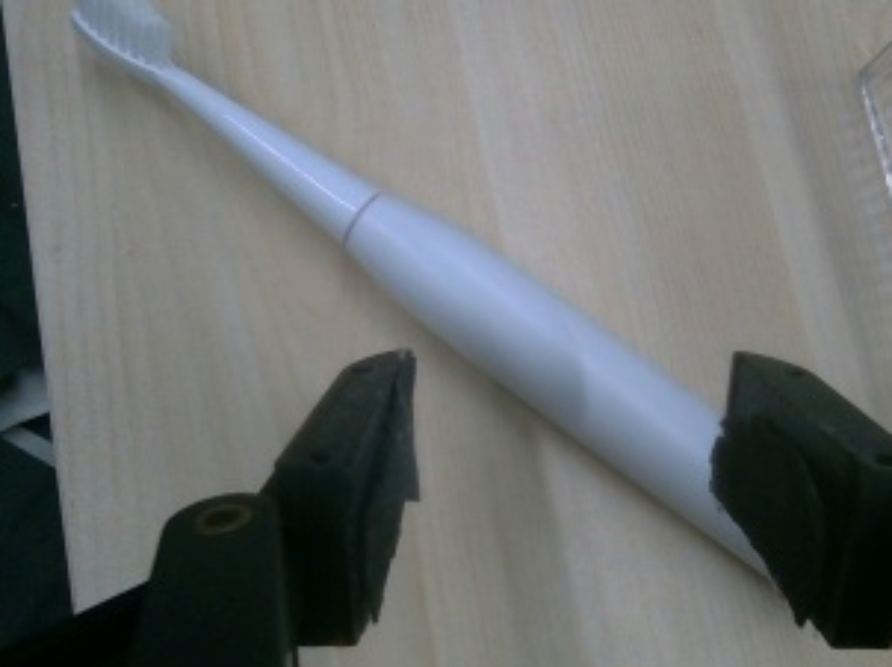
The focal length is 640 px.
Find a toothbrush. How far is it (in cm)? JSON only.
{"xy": [500, 317], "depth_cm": 14.5}
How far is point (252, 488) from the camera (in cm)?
14.9
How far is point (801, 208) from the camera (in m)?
0.186
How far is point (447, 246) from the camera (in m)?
0.144
